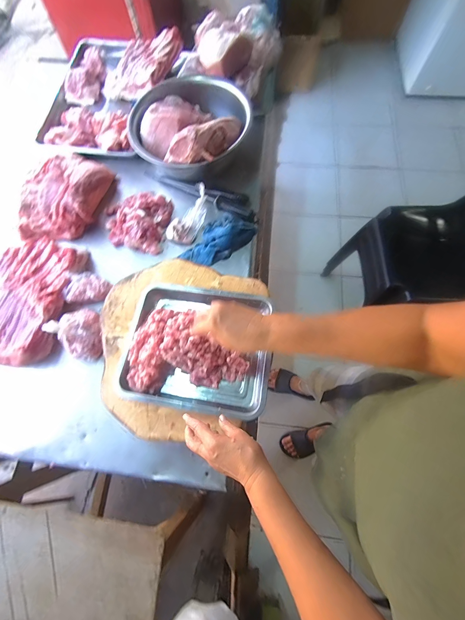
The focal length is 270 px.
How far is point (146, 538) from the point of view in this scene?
43.2 cm

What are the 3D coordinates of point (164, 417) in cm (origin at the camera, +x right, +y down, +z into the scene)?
(-13.9, 21.8, 54.4)

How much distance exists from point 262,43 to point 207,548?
2.015 metres

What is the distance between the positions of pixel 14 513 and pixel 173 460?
28.7 cm

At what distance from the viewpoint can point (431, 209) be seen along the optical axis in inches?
36.31

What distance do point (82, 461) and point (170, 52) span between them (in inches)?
51.85

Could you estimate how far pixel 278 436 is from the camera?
3.911 feet

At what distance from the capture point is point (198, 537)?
116.0 centimetres

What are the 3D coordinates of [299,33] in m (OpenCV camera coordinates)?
(0.462, -1.903, 1.839)

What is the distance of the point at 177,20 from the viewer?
6.198 ft

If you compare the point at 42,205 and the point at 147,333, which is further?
the point at 42,205

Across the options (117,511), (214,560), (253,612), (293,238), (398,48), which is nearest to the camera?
(253,612)

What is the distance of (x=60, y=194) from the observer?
2.546ft

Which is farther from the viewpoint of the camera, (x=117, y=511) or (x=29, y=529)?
(x=117, y=511)

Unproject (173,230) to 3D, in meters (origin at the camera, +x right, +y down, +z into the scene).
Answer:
(-0.169, -0.231, 0.774)

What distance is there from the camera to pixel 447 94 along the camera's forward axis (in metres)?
1.896

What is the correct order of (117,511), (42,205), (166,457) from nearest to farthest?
(166,457) → (42,205) → (117,511)

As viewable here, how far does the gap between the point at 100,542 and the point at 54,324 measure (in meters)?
0.450

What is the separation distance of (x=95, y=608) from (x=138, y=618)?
0.230ft

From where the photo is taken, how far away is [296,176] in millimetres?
1777

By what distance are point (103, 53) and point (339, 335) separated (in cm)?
145.7

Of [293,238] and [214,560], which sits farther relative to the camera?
[293,238]

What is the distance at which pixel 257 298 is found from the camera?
0.586m
